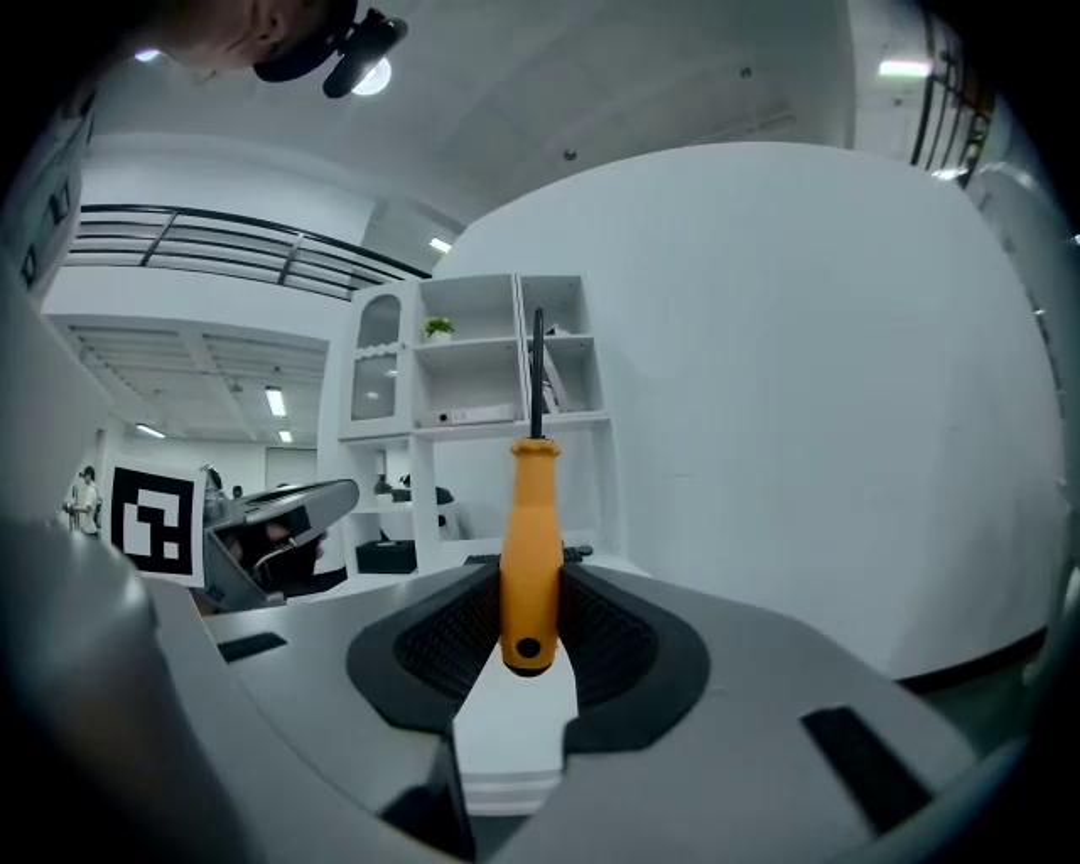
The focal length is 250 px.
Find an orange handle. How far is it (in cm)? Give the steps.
Position in the image: (530, 566)
Edge pixels: (501, 554), (563, 560)
Span in pixels = √((563 − 501)² + (560 − 554)²) = 62 px
Real span ≈ 2.6 cm
Distance = focal length × real span ÷ span in pixels = 250 × 2.6 ÷ 62 = 10.5 cm
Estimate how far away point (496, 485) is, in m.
1.686
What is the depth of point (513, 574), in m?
0.098
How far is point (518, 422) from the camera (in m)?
0.866
